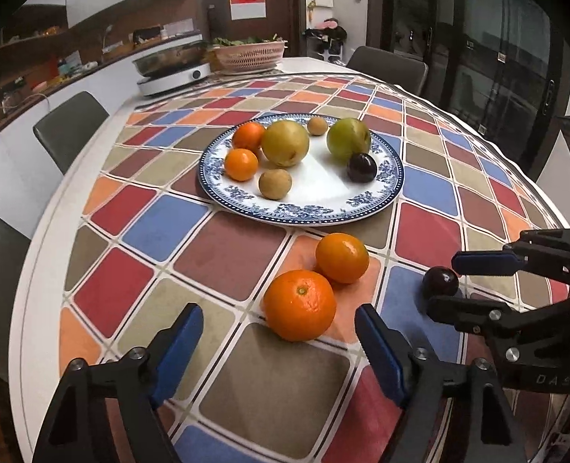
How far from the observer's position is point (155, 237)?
0.182 meters

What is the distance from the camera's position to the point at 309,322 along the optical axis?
0.359 ft

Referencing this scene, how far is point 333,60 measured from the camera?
5.526 feet

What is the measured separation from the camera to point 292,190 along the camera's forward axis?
0.682ft

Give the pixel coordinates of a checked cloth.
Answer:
[221,253]

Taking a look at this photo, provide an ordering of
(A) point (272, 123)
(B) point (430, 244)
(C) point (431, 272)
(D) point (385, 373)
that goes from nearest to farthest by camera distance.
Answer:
(D) point (385, 373)
(C) point (431, 272)
(B) point (430, 244)
(A) point (272, 123)

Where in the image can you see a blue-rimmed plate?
(391, 184)

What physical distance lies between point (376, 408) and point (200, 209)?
204 millimetres

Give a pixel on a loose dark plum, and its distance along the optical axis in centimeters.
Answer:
(440, 282), 12.6 centimeters

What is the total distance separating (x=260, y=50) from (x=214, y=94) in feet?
0.774

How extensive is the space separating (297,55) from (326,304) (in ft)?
8.222

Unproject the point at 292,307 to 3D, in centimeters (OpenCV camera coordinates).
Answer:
(0.4, 3.7, 11.0)

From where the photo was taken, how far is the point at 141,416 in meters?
0.039

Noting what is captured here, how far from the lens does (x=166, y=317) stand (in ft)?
0.443

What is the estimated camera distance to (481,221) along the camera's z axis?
19.0cm

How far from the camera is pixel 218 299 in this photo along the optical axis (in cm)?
14.5

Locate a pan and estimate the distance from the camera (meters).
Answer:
(173, 68), 0.513 meters

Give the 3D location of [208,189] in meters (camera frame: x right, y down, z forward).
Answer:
(-0.068, -0.038, 0.199)

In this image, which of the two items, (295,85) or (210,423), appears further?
(295,85)

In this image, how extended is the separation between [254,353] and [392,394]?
84 millimetres

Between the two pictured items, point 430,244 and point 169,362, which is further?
point 430,244
